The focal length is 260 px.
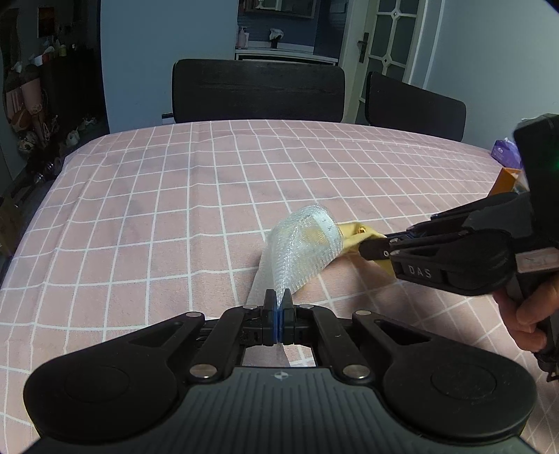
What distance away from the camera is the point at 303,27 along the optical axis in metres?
1.730

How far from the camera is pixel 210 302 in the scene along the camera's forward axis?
0.635ft

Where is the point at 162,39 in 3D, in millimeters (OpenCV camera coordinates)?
(-729, -1182, 1149)

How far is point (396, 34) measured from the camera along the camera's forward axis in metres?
1.113

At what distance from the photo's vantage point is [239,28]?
1.572 meters

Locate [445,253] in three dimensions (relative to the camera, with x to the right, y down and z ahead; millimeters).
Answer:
(89, 12, 123)

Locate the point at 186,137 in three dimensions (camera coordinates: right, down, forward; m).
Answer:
(-0.162, -0.160, 0.403)

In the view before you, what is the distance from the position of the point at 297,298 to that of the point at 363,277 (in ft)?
0.220

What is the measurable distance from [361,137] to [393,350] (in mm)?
500

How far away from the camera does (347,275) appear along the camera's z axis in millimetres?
230

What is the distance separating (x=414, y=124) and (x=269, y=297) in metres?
0.762

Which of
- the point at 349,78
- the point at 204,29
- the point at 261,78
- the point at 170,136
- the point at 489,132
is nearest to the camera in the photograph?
the point at 170,136

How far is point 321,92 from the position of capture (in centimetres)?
54.3

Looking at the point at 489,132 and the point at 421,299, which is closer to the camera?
the point at 421,299

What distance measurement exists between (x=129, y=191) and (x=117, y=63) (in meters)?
1.588

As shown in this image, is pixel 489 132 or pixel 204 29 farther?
pixel 204 29

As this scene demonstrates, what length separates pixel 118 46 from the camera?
1075 millimetres

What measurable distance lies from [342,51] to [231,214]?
6.058 ft

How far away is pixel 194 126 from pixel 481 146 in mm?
1015

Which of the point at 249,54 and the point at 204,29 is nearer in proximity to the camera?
the point at 204,29

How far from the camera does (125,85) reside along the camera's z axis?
1.272 m

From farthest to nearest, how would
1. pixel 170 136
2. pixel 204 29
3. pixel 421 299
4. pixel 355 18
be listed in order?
pixel 355 18 → pixel 204 29 → pixel 170 136 → pixel 421 299

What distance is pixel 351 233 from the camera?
0.747 feet
